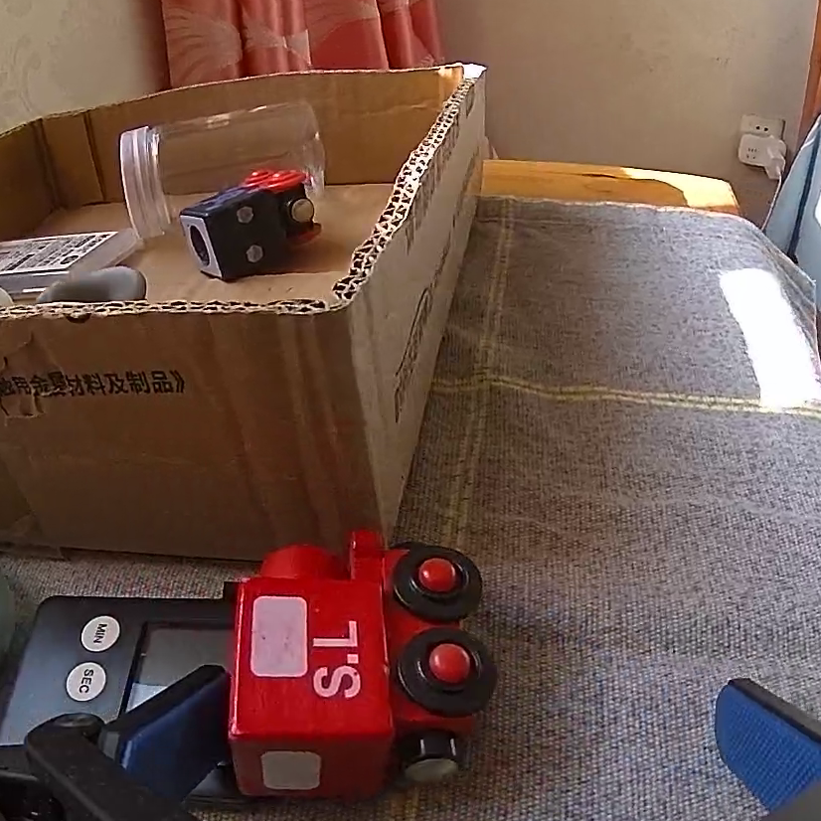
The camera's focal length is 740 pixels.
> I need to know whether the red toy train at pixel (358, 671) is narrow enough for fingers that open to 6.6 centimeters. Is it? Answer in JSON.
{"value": true}
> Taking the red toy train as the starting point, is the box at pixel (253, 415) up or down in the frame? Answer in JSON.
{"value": "up"}
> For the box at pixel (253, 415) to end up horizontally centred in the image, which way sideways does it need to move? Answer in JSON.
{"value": "right"}
